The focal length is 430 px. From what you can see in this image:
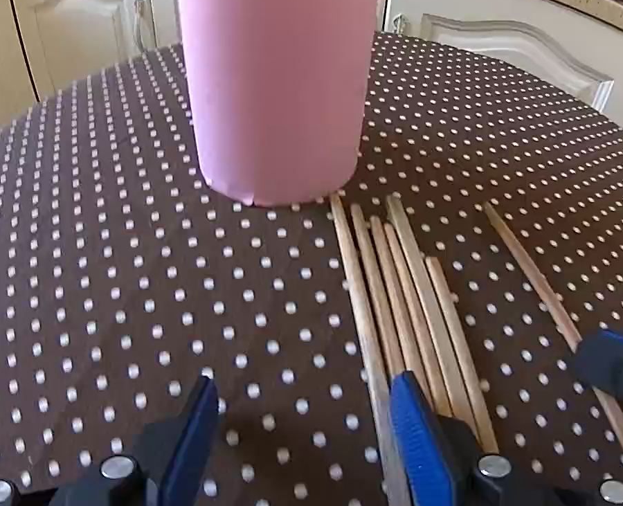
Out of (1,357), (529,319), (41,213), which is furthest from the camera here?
(41,213)

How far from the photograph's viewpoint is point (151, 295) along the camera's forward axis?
0.502 ft

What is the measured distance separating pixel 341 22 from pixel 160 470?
0.15 m

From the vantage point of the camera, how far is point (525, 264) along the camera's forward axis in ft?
0.57

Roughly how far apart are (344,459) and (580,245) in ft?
0.53

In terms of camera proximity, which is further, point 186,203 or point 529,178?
point 529,178

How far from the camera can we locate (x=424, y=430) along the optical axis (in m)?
0.09

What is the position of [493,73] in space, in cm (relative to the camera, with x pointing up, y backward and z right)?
(15.9, -32.5, 15.9)

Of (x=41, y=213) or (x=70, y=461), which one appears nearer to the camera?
(x=70, y=461)

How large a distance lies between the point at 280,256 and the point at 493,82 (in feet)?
0.85

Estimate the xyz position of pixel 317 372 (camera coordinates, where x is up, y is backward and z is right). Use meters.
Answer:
(-0.039, -0.136, 0.002)

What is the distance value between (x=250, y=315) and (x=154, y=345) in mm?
36

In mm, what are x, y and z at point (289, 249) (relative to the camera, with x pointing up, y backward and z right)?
(1, -173, -9)

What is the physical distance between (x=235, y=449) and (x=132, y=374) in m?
0.04

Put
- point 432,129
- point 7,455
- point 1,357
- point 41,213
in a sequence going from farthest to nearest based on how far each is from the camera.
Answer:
1. point 432,129
2. point 41,213
3. point 1,357
4. point 7,455

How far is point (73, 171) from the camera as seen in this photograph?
0.670 ft

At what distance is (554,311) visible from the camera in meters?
0.16

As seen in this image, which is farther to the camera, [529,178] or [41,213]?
[529,178]

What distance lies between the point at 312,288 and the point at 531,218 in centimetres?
12.2

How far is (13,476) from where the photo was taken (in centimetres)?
9.9

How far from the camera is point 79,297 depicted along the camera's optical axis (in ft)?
0.49

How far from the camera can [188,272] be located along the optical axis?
161 millimetres

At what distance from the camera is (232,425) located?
0.12m
